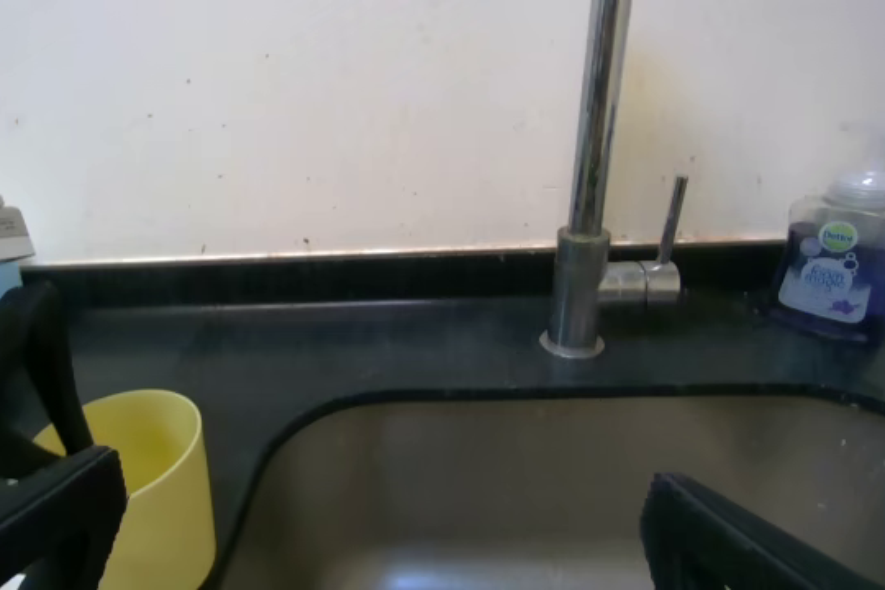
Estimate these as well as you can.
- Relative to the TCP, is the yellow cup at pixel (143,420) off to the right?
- nope
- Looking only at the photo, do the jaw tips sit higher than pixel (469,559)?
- yep
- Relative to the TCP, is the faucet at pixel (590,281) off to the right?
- yep
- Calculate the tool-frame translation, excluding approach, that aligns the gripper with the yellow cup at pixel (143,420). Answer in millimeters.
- 123 mm left and 104 mm down
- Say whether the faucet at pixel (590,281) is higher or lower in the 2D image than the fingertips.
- higher
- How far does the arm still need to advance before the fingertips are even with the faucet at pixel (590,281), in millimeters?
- about 274 mm
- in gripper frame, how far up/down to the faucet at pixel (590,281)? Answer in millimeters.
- 92 mm down
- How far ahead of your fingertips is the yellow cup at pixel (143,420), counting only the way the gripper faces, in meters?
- about 0.136 m
